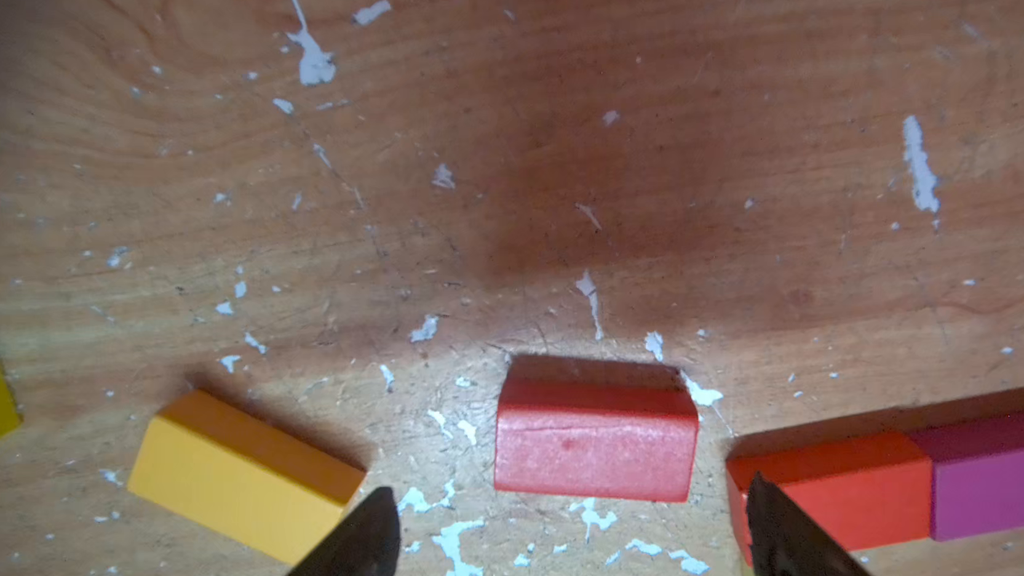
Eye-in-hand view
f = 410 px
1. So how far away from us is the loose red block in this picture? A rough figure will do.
~5 inches
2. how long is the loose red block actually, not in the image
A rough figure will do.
~2 inches
